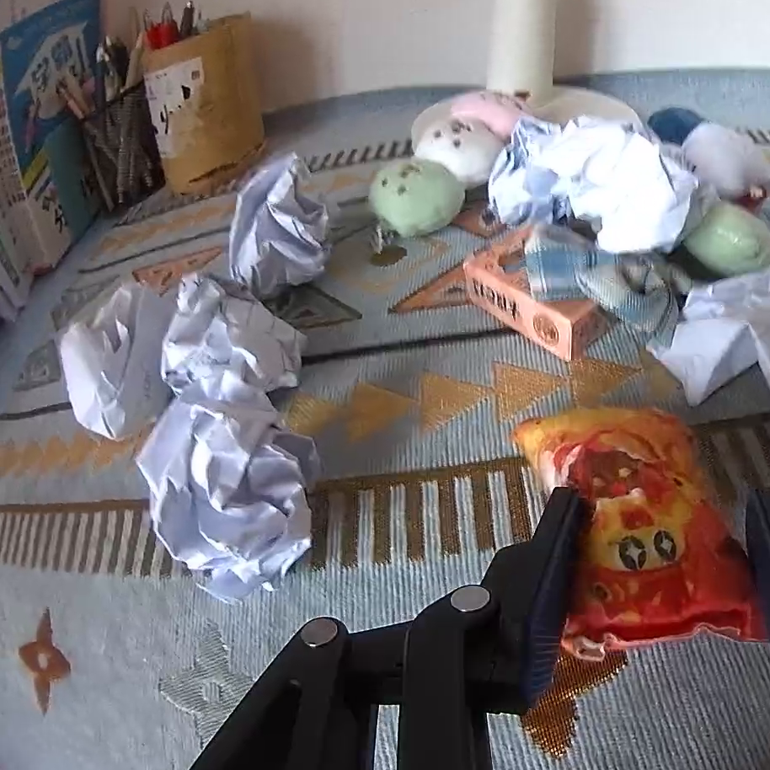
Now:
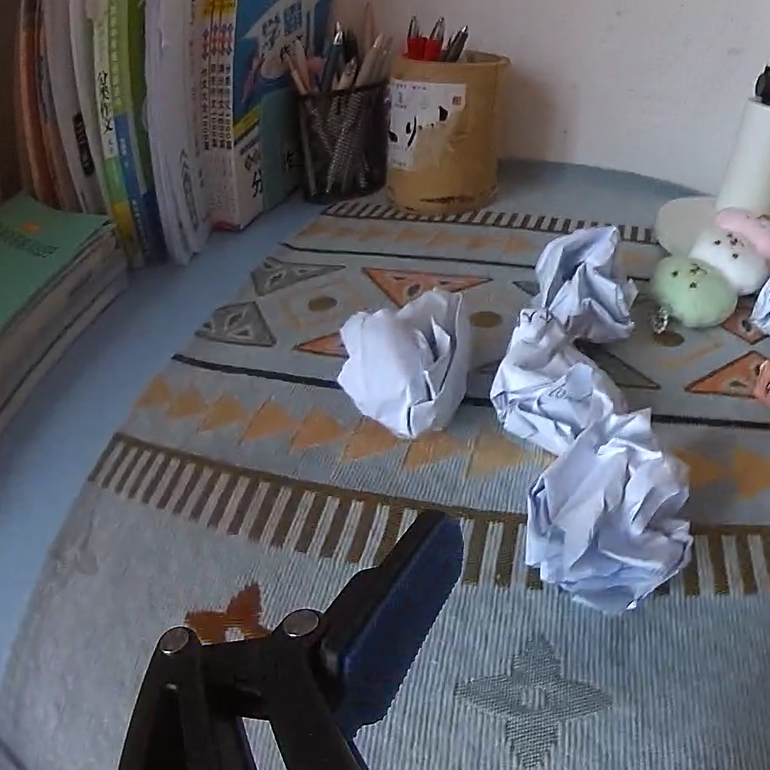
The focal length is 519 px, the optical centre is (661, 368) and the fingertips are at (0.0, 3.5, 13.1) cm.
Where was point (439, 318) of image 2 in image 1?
[122, 313]
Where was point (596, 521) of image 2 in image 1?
[170, 504]
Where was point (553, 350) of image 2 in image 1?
[211, 313]
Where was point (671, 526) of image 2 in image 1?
[279, 493]
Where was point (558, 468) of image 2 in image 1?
[154, 449]
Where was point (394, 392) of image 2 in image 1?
[91, 400]
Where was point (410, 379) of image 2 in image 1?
[98, 384]
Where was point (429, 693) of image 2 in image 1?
[144, 693]
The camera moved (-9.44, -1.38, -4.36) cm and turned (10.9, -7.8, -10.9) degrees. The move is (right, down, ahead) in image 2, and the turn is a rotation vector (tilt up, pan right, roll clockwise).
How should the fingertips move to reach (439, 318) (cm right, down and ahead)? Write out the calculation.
Same point in image 1: (122, 313)
Lens distortion: too large to triangulate
Depth ≈ 18.8 cm
Right of the camera ≈ -8.6 cm
Down from the camera ≈ -2.0 cm
From the fingertips = (right, down, depth) − fingertips = (-8.6, -2.0, 18.8) − (0.0, 3.5, 13.1) = (-8.6, -5.5, 5.7) cm
If I closed now, would that point be between the fingertips? no
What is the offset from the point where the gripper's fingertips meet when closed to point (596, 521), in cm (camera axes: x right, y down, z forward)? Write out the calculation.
Same point in image 1: (170, 504)
Lens distortion: too large to triangulate
Depth ≈ 13.1 cm
Right of the camera ≈ -1.7 cm
Down from the camera ≈ 4.0 cm
From the fingertips = (right, down, depth) − fingertips = (-1.7, 4.0, 13.1) − (0.0, 3.5, 13.1) = (-1.7, 0.5, 0.0) cm
If I closed now, would that point be between the fingertips? yes
